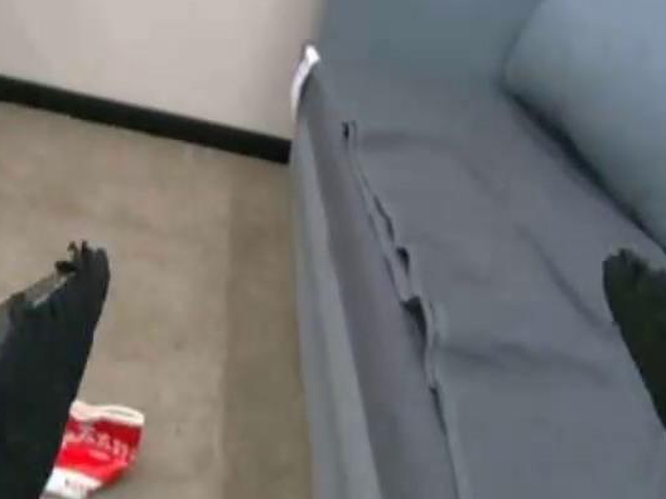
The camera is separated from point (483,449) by 44 cm.
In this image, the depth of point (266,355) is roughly 99 cm.
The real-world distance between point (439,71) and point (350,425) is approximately 75 cm.
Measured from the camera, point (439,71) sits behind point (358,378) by 64 cm.
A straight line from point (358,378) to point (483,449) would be 15 cm long.
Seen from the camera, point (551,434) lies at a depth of 47 cm.
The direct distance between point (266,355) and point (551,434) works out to 59 cm.
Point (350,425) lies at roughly 59 cm from the camera.
